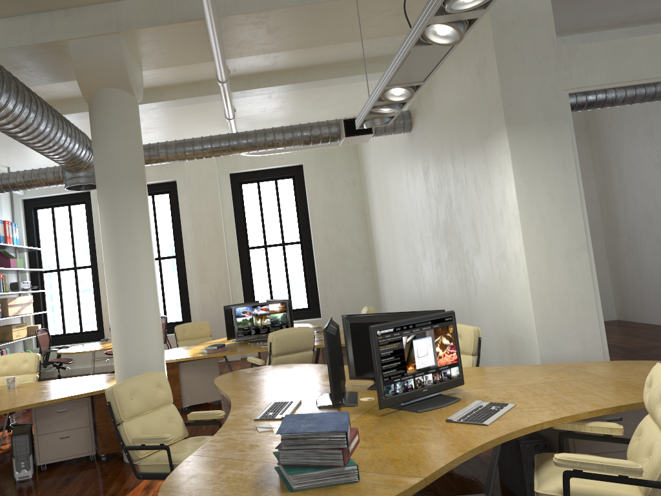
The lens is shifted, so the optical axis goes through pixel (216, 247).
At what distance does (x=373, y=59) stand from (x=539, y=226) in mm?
3695

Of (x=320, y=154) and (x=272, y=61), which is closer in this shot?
(x=272, y=61)

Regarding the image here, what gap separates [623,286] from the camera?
11220mm

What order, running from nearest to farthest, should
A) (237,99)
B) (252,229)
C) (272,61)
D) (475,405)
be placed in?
1. (475,405)
2. (272,61)
3. (237,99)
4. (252,229)

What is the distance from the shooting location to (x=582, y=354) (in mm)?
5003

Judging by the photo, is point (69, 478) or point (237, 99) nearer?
point (69, 478)

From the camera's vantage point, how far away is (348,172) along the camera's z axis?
12104 mm

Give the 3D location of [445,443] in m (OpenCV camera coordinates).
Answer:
(1.15, 0.97, 2.86)

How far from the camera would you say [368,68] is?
313 inches

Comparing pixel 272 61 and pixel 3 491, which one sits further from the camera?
pixel 272 61

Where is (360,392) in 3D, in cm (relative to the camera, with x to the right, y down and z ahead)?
(106, 106, 422)

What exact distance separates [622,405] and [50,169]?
26.0 ft

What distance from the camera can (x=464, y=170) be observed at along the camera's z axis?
6262 mm

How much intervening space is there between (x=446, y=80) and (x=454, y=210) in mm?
1494

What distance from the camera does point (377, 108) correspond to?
14.8ft

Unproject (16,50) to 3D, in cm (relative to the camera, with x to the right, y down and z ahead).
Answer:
(-196, -194, 563)

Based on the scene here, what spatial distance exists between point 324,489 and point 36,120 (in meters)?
4.55

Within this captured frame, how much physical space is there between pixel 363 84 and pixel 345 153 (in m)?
3.32

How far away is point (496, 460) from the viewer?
3.84 meters

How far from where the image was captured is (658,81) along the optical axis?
200 inches

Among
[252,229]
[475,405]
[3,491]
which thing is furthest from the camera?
[252,229]

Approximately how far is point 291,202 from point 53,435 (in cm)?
1550

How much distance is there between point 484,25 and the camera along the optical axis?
17.6ft
